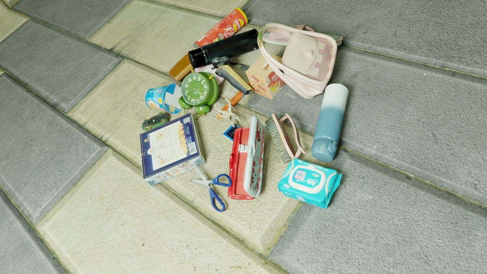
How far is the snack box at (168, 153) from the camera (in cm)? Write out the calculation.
Edge pixels: (141, 160), (199, 137)
Real size parallel to the image plane ≈ 18.7 cm
Size in pixels = sqrt((199 - 141)^2 + (160 - 137)^2) = 62 px
Focal length ≈ 350 px
Depth = focal length * real size / size in pixels = 350 * 18.7 / 62 = 105.6 cm
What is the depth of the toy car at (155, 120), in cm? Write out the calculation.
Edge pixels: (141, 127), (168, 115)
Real size parallel to the image plane ≈ 9.6 cm
Size in pixels = sqrt((168 - 141)^2 + (127 - 115)^2) = 30 px
Depth = focal length * real size / size in pixels = 350 * 9.6 / 30 = 112.0 cm
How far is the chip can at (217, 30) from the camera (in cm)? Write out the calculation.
Edge pixels: (195, 48), (241, 10)
Real size parallel to the image plane ≈ 22.0 cm
Size in pixels = sqrt((241 - 195)^2 + (48 - 10)^2) = 60 px
Depth = focal length * real size / size in pixels = 350 * 22.0 / 60 = 128.3 cm
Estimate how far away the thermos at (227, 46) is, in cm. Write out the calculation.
Edge pixels: (189, 61), (257, 38)
Real size parallel to the image plane ≈ 24.1 cm
Size in pixels = sqrt((257 - 189)^2 + (61 - 38)^2) = 72 px
Depth = focal length * real size / size in pixels = 350 * 24.1 / 72 = 117.2 cm
